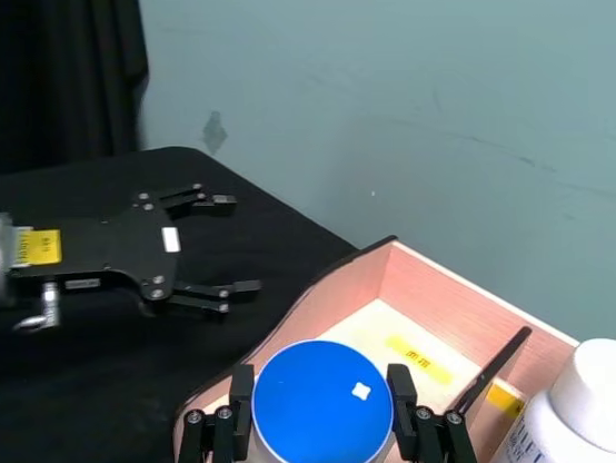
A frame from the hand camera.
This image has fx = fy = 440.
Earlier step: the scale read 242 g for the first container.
**Question:** Quick one: point (x=81, y=407) or the spot at (x=588, y=430), which is farther out from the camera?
**Answer:** point (x=81, y=407)

**Question:** Range to point (x=409, y=400) in cm? No need to be exact. Number only.
**Answer:** 15

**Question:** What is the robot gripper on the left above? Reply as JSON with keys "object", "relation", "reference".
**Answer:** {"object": "robot gripper on the left", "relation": "above", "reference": "black-covered table"}

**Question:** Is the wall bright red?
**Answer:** No, the wall is a pale blue-grey.

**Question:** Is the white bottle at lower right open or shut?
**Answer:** The white bottle is shut, with its cap on.

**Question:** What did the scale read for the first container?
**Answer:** 242 g

